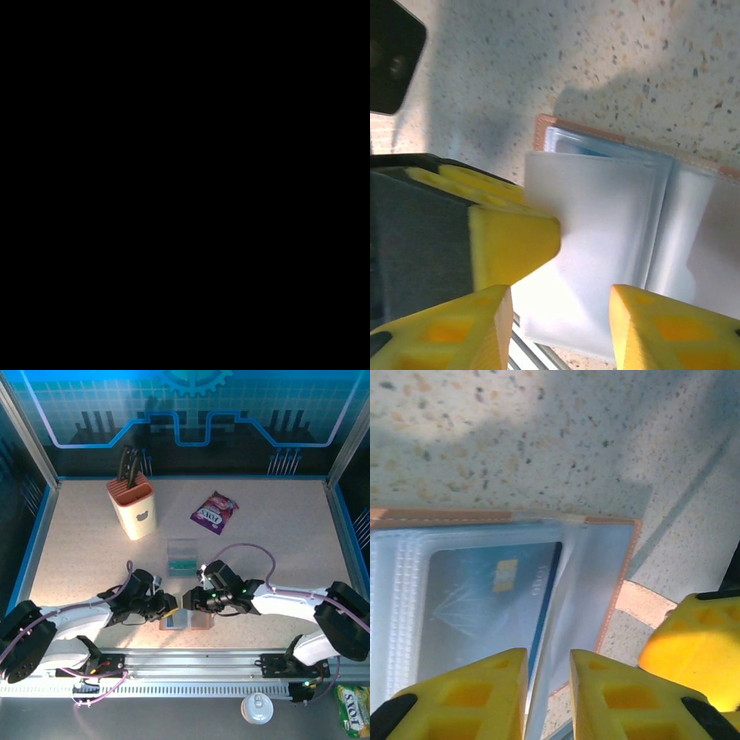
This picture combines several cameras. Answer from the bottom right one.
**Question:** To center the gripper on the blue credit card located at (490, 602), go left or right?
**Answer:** Going by the photo, left.

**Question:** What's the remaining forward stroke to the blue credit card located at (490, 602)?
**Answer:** About 1.2 centimeters.

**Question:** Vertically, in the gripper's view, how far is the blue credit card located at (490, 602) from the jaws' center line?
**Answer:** 1.4 centimeters up in the wrist view.

